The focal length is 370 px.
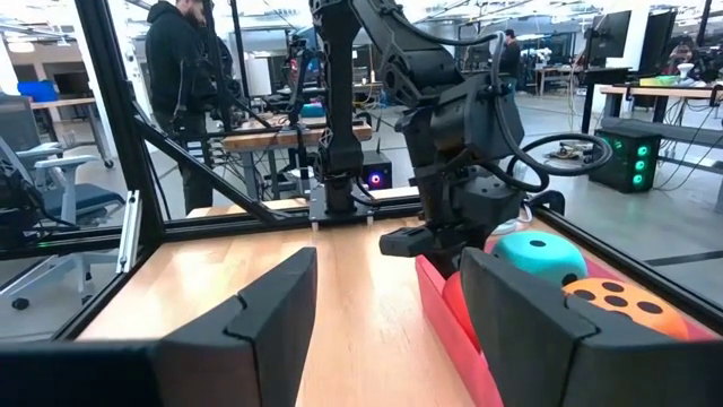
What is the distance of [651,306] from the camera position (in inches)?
11.67

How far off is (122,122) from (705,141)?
349.5cm

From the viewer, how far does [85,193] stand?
209.8 cm

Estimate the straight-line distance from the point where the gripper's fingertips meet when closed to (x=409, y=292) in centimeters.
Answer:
40.0

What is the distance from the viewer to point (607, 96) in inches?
136.61

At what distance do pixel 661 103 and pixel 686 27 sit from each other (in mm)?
662

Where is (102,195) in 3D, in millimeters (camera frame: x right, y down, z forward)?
(-1463, -32, 2070)

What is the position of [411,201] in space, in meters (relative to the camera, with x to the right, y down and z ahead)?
(0.110, 0.002, 0.777)

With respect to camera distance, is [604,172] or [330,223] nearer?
[330,223]

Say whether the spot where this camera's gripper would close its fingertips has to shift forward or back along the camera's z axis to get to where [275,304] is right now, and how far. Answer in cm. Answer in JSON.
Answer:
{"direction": "back", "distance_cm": 3.9}

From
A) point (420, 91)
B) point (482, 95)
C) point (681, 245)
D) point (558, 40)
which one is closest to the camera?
point (482, 95)

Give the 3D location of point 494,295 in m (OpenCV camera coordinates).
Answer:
(0.031, 0.022, 0.086)

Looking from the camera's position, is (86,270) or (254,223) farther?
(86,270)

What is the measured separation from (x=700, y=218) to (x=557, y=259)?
116.48 inches

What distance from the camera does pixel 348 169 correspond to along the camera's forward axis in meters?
0.69

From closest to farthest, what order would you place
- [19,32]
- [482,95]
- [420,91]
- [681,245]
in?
[482,95]
[420,91]
[681,245]
[19,32]

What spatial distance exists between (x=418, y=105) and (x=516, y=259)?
0.644 feet

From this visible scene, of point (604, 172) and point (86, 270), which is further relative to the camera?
point (604, 172)

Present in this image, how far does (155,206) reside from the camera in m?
0.68

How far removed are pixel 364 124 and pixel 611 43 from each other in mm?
3049

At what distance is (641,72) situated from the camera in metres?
3.23

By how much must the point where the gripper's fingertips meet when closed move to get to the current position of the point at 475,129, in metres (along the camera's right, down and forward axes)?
(0.092, -0.082, 0.216)

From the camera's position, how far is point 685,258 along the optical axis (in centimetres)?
200.6

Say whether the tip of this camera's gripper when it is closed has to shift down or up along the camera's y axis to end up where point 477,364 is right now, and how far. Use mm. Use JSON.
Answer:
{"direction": "down", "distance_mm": 116}

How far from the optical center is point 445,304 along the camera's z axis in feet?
1.16

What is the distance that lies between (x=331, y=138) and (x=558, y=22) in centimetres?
528.5

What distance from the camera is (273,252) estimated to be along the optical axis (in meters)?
0.63
